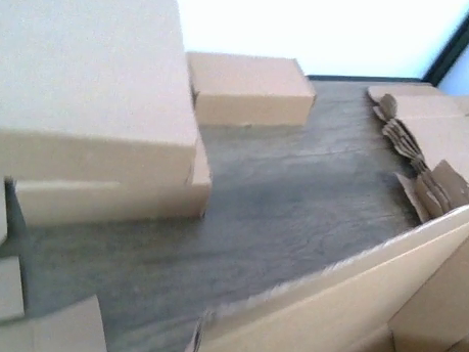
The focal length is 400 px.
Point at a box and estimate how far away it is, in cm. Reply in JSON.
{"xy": [241, 90], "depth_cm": 54.1}
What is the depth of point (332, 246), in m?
0.507
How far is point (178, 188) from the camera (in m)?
0.411
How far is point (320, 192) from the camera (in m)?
0.551
